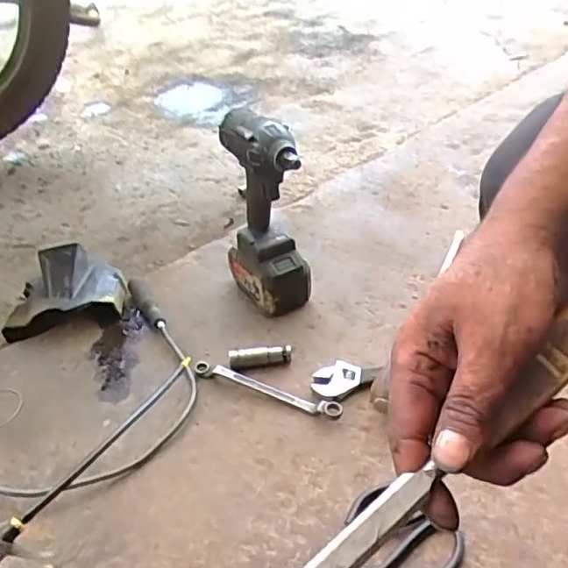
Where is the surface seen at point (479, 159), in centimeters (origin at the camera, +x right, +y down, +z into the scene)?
(37.7, -24.1, 109.7)

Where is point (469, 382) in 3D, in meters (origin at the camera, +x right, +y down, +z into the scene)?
(0.085, 0.045, 0.262)

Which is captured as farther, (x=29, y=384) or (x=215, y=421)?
(x=29, y=384)

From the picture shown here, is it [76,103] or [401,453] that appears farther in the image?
[76,103]

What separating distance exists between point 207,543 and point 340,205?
2.083 ft

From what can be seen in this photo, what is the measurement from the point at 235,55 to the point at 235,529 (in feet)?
4.823

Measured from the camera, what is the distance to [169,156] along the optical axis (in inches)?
49.15

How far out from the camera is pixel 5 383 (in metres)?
0.731

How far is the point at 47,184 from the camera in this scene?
1172mm

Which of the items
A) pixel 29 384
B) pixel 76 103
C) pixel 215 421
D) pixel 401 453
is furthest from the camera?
pixel 76 103

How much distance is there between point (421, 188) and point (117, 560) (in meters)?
0.778

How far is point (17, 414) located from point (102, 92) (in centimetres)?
110.0

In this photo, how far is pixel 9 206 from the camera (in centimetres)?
111.7

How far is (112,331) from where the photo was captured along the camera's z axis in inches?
31.26

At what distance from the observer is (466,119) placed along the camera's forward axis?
1.296 meters

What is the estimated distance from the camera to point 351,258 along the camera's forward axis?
2.916 ft

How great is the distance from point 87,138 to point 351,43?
0.951 m

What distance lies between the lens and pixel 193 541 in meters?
0.541

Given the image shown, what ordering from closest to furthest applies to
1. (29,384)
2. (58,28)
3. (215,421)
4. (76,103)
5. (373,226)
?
(215,421)
(29,384)
(373,226)
(58,28)
(76,103)

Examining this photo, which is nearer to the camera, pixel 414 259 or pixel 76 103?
pixel 414 259

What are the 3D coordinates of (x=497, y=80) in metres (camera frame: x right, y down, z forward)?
(0.562, -0.536, 1.499)

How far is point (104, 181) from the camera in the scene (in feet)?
3.788

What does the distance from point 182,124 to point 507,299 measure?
121.4 cm
